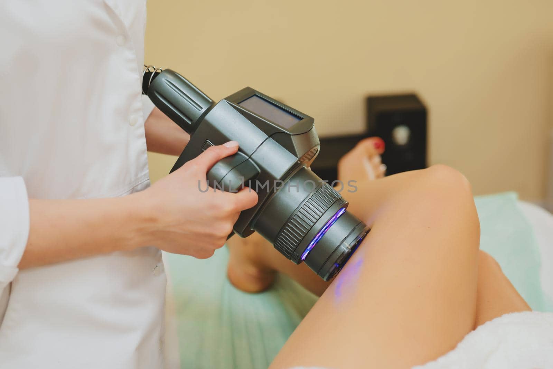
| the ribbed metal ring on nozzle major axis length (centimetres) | 9.1 |
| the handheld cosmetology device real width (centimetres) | 14.9 |
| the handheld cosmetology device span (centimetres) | 30.5 |
